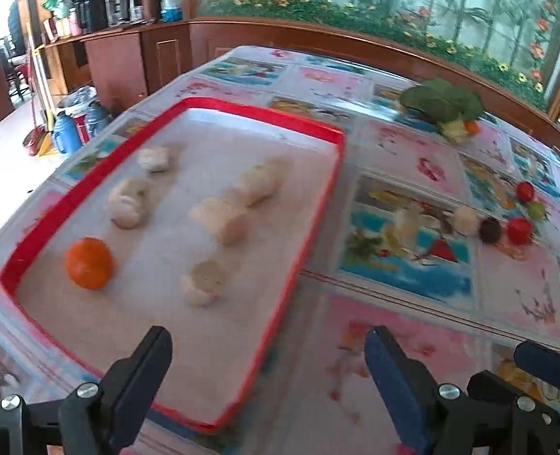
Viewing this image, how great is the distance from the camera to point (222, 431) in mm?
134

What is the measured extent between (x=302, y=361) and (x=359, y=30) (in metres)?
1.306

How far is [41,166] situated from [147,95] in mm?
919

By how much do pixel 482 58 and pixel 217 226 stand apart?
4.627 ft

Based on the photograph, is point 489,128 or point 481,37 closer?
point 489,128

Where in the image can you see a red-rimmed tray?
(310, 225)

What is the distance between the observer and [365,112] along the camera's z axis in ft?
1.350

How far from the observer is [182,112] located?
0.332 metres

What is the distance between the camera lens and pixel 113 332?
0.162 metres

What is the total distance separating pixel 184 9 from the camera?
1077mm

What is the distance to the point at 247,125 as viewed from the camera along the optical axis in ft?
1.086

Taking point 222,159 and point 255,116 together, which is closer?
point 222,159

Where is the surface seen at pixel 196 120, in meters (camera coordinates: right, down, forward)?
(-0.100, -0.132, 0.337)

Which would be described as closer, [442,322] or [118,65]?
[442,322]

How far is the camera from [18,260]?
16.6 centimetres

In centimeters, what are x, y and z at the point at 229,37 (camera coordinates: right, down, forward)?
(-21.9, -88.2, 116.0)

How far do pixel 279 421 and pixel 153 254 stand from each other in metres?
0.145

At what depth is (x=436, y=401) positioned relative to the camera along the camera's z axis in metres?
0.064
